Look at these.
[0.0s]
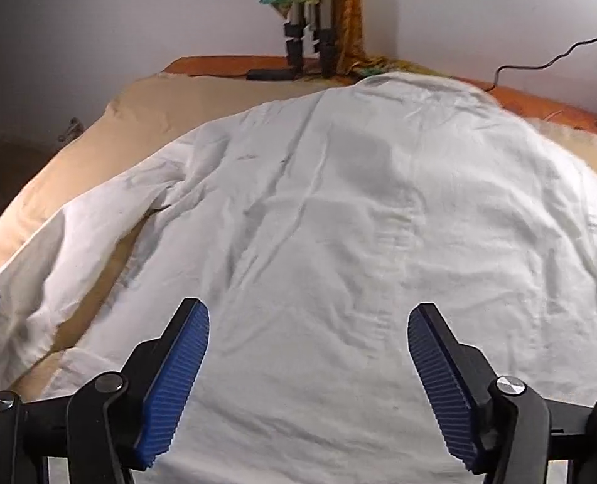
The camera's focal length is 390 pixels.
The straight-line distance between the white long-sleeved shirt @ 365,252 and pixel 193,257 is 0.139 metres.
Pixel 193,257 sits 0.310 metres from the camera.
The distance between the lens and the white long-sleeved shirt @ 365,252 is 0.300 metres.
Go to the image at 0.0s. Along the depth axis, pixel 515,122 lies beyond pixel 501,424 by 0.300 metres.
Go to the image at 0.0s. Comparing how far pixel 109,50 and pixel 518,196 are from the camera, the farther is pixel 109,50.
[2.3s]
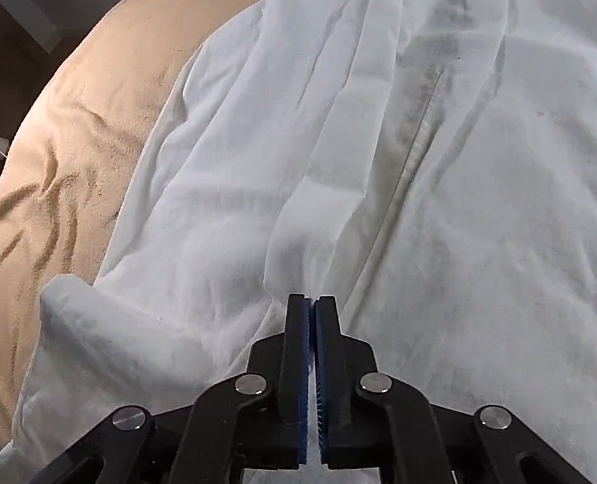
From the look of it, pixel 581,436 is 0.089 metres from the camera.
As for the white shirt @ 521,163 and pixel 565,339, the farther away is the white shirt @ 521,163.
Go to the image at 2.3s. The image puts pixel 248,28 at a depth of 0.188 metres.
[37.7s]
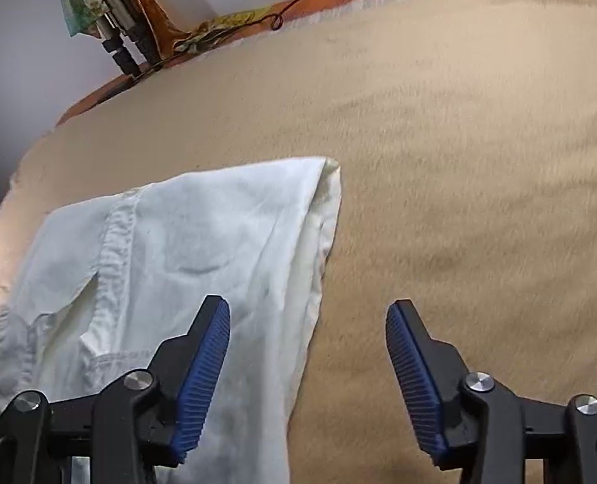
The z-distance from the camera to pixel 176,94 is 0.374 metres.
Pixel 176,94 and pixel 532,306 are 0.375 metres apart.
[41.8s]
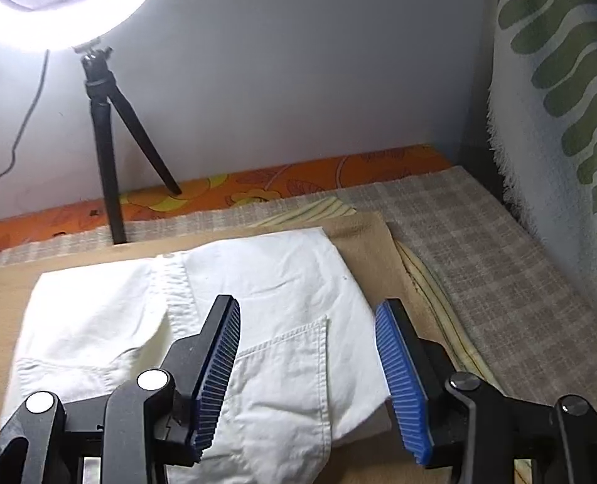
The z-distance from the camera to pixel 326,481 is 0.205 metres.
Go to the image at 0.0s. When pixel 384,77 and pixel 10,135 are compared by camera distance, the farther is pixel 10,135.
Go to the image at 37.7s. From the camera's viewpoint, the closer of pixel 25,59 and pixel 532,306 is pixel 532,306.
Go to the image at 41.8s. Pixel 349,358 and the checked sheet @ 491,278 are 0.185 metres apart.
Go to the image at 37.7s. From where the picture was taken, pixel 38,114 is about 0.650 metres away.
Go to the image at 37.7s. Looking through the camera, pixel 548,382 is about 0.119 metres away.
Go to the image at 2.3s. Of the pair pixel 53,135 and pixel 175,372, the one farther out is pixel 53,135.
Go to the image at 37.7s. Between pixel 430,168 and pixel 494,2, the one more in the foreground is pixel 430,168.
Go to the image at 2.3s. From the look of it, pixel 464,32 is 0.158 metres from the camera.
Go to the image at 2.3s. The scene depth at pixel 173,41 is 0.244 metres.
